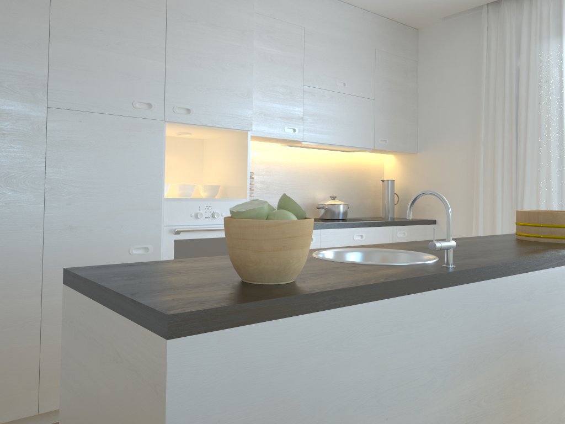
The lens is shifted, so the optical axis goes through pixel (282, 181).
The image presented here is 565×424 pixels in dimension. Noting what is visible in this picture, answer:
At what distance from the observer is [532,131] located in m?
3.61

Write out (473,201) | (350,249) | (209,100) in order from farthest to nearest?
(473,201)
(209,100)
(350,249)

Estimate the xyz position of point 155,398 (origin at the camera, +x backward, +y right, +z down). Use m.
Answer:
(-0.80, -0.21, 0.36)

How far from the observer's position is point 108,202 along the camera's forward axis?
252cm

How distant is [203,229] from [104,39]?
1.16m

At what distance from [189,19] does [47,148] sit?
1.09 meters

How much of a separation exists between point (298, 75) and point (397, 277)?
8.68 ft

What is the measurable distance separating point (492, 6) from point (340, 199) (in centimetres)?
201

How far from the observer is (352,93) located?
397cm

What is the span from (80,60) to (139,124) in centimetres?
43

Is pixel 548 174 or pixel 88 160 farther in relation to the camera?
pixel 548 174

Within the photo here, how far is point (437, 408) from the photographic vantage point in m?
1.23

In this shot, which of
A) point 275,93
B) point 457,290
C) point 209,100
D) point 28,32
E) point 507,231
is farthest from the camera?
point 507,231

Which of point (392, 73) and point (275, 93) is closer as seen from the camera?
point (275, 93)

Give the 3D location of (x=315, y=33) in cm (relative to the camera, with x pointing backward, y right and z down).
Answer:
(-372, 25, -112)

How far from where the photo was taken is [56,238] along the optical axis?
7.72ft

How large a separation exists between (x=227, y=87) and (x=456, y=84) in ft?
7.29

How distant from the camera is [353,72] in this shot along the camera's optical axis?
3.98m

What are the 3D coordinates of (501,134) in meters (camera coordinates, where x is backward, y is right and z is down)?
(-3.81, 1.71, -0.36)

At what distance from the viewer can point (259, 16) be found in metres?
3.38

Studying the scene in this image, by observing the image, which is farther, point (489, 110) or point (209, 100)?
point (489, 110)

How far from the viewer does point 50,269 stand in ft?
7.67

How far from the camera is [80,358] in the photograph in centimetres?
111
